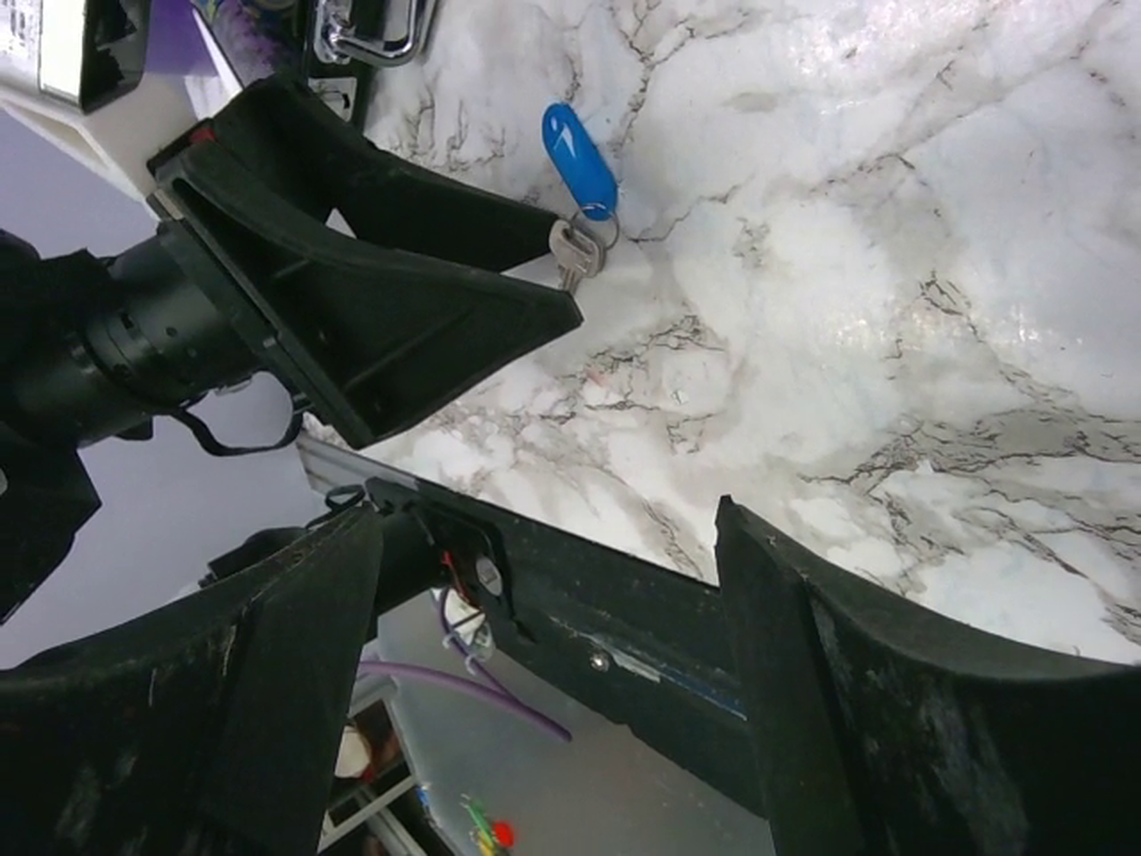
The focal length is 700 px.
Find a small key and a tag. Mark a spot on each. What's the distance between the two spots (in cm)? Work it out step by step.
Small key: at (580, 254), depth ≈ 27.7 cm
Tag: at (573, 150), depth ≈ 26.0 cm
Difference across the image ≈ 3.4 cm
Depth difference = 27.7 − 26.0 = 1.7 cm
Distance = √(difference across the image² + depth difference²) = √(3.4² + 1.7²) = 3.8 cm
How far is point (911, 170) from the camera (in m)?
0.18
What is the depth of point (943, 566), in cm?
21.3
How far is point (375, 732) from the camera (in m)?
2.42
